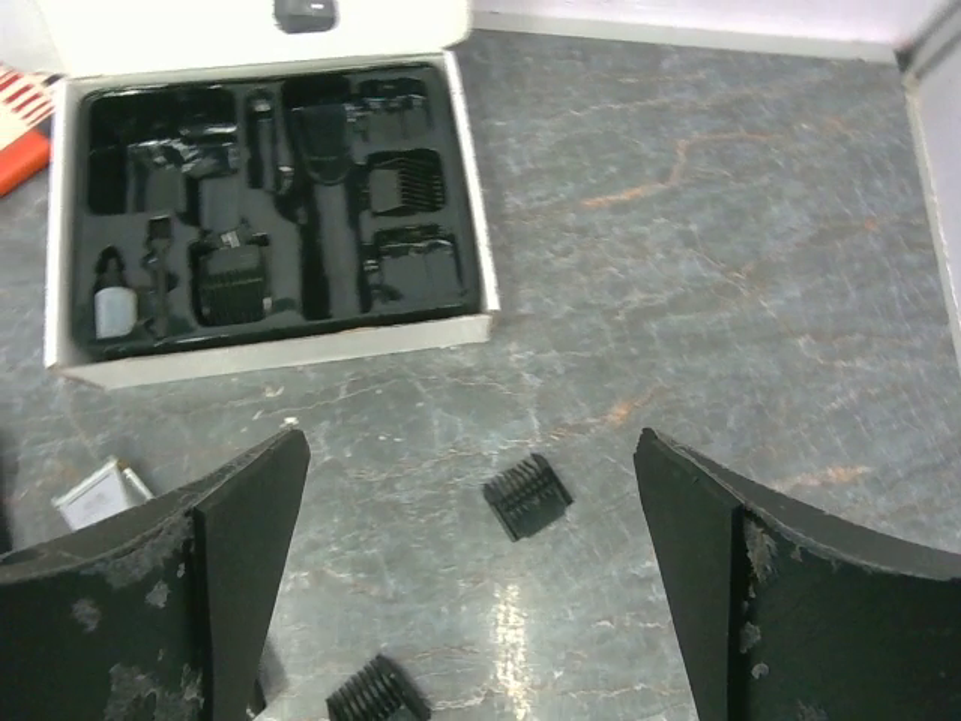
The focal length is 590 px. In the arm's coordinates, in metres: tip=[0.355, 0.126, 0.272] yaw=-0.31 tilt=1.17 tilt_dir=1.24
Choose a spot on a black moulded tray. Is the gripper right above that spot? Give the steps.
Black moulded tray: at (308, 202)
Going straight down, the gripper lands at: (455, 510)
Error right in the image ≈ -0.102 m
Error up in the image ≈ 0.201 m
Image right, in the arm's axes = (cos(yaw), sin(yaw)) = (cos(-0.31), sin(-0.31)) = (0.952, -0.305)
Image up, in the arm's axes = (-sin(yaw), cos(yaw)) = (0.305, 0.952)
Move = error right × image right + error up × image up = -0.102 × (0.952, -0.305) + 0.201 × (0.305, 0.952) = (-0.036, 0.222) m
Goal = tip + move = (0.355, 0.126) + (-0.036, 0.222) = (0.319, 0.348) m
Length of the move = √((-0.036)² + 0.222²) = 0.225 m
Lined up (within 0.02 m)? 0.225 ≥ 0.02, so no
